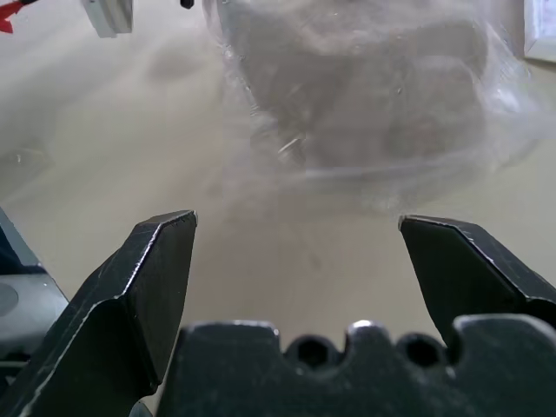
the point at (466, 251) camera depth:
7.1 centimetres
camera depth of the point at (131, 346):
6.0 centimetres
the point at (466, 251) / the point at (182, 247) distance:
6.6 centimetres
larger camera distance the point at (155, 358) or the point at (182, 247):
the point at (182, 247)
3D dist the point at (434, 234) to the point at (131, 346):
7.1 centimetres
the point at (433, 258) depth estimate:
8.5 centimetres
depth of the point at (506, 255):
6.7 centimetres
lens-to-point at (434, 234) distance:
8.3 centimetres
